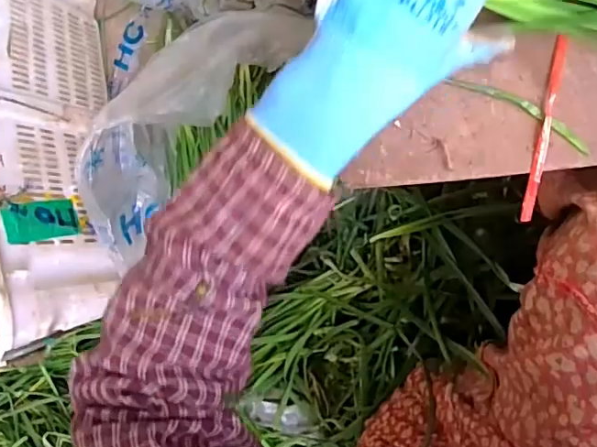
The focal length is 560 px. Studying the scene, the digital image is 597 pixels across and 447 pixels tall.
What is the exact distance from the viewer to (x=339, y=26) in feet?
0.87

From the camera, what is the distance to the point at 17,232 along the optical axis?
70.4cm

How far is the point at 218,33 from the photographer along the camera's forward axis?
2.080 feet

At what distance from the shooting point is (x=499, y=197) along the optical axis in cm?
60.3

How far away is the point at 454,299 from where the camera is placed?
1.993 feet

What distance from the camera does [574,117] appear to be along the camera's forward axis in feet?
1.03

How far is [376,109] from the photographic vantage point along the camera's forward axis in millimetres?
278

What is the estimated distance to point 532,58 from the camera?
0.32 meters

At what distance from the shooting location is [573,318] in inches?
11.91
